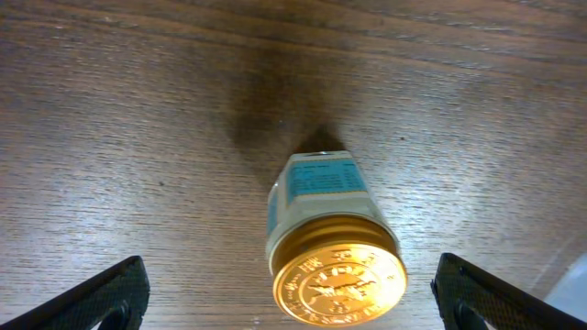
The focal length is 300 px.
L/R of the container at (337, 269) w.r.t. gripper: right
